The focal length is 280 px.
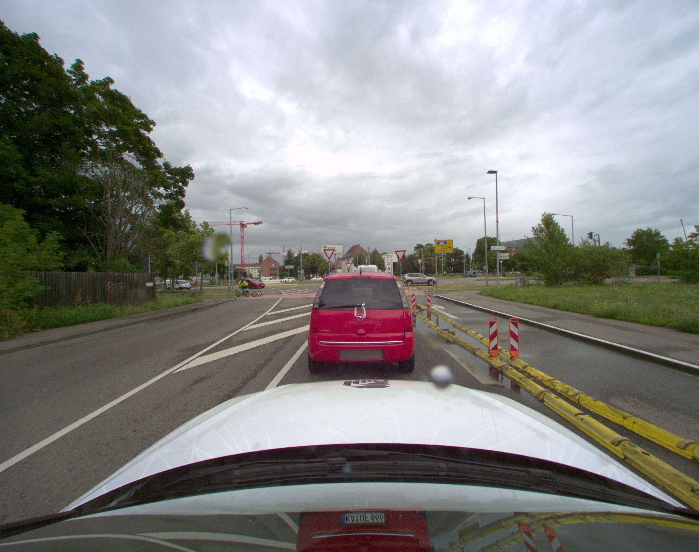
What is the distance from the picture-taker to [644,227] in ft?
222

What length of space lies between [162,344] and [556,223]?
26.2 m

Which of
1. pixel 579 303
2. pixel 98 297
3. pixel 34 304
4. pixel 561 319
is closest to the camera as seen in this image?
pixel 561 319

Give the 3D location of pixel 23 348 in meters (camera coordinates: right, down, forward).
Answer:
(-8.34, 1.82, 7.57)

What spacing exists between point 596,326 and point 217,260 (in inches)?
1411

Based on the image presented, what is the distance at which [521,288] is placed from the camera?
731 inches

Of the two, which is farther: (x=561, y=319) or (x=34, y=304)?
(x=34, y=304)

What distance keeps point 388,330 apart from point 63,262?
17258mm

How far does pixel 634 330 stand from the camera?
6.33m

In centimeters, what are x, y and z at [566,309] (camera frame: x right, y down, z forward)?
(781, 120, 960)

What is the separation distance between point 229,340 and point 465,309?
9822mm

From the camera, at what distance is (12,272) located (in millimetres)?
9762

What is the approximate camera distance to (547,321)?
26.0 feet

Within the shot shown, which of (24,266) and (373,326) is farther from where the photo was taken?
(24,266)

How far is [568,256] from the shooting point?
823 inches

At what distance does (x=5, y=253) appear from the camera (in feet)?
33.5

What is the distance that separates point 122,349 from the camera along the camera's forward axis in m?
7.01

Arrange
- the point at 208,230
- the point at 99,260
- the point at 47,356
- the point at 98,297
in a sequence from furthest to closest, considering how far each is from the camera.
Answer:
the point at 208,230
the point at 99,260
the point at 98,297
the point at 47,356

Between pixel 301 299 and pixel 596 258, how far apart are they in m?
21.8

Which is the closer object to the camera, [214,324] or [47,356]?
[47,356]

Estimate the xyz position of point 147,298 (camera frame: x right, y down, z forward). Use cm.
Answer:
(-1124, 124, 1615)

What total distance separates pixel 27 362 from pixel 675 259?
34.5m

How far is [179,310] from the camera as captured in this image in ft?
50.5
